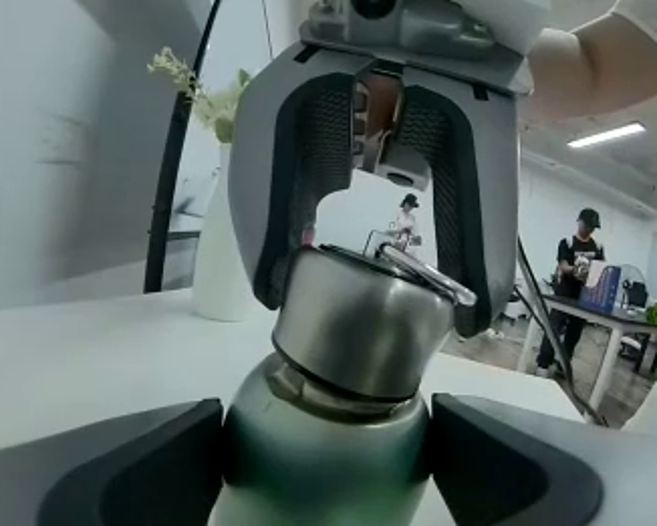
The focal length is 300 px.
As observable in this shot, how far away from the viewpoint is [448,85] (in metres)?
0.104

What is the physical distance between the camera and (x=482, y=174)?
0.096 metres

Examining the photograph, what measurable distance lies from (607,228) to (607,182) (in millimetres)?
824

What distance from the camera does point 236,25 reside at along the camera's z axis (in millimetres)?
757

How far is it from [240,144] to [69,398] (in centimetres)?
22.4

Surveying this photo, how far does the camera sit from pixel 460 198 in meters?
0.098

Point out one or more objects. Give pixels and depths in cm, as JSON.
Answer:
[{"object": "small green metal bottle", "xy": [309, 516], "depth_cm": 8.3}]

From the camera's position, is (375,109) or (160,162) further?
(160,162)

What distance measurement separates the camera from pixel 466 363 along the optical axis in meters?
0.429

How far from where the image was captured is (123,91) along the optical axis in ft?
2.487

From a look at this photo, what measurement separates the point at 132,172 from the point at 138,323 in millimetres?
856

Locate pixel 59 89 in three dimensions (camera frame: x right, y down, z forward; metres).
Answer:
(-0.638, -0.402, 0.512)

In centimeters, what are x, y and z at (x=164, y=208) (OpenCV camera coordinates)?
(-36.2, -11.7, 61.5)

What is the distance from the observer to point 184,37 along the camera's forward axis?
0.871 m

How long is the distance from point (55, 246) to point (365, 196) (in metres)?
4.350

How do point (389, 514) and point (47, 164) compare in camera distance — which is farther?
point (47, 164)

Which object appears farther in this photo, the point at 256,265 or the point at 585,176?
the point at 585,176

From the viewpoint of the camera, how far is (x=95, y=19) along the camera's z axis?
529 mm
